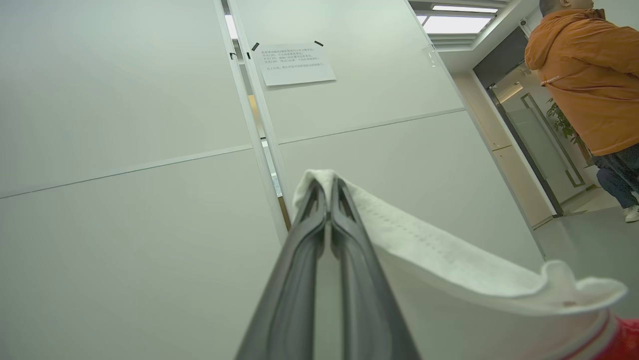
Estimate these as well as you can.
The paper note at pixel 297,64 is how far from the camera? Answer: The paper note at pixel 297,64 sits about 1.051 metres away.
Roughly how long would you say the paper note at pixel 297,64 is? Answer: Somewhere around 0.334 metres.
